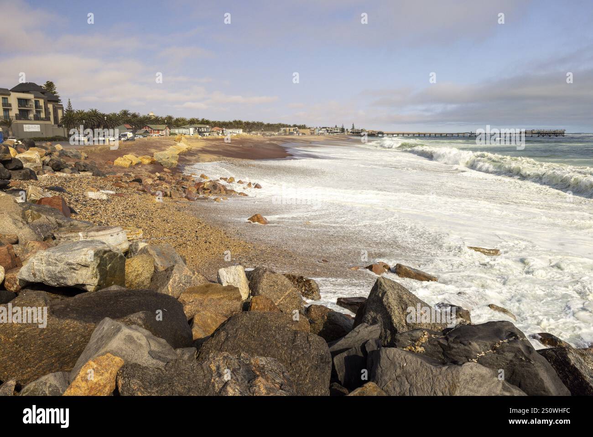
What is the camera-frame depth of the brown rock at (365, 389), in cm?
350.6
